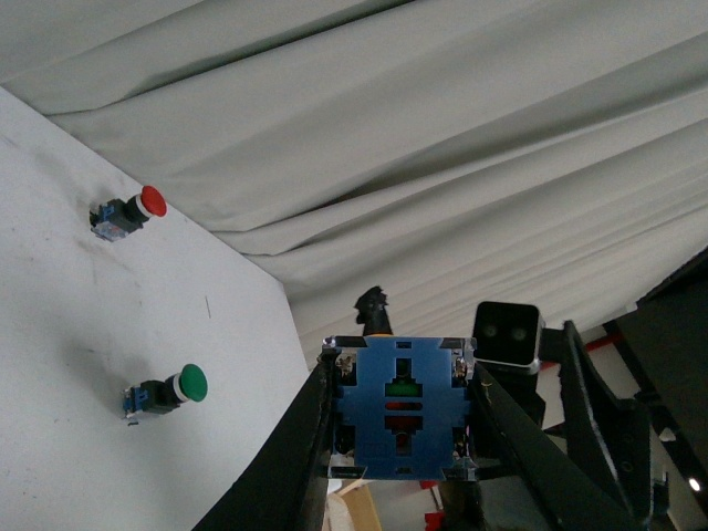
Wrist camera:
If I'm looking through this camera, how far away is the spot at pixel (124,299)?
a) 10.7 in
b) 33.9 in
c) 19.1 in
c)
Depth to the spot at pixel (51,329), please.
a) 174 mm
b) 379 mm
b)
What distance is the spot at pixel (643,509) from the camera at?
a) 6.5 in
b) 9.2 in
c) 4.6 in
a)
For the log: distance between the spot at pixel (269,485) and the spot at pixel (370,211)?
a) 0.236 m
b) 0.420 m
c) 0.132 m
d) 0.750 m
d)
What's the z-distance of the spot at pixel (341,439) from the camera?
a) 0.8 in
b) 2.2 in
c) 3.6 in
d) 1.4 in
c)
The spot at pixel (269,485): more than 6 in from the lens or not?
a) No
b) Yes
a)
